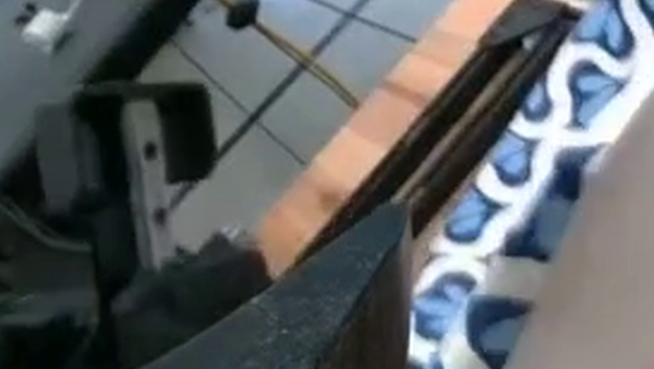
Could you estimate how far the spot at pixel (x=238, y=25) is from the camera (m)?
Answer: 1.257 meters
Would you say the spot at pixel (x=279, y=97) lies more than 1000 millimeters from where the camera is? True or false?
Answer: true
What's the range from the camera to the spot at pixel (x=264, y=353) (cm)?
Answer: 6.8 centimeters
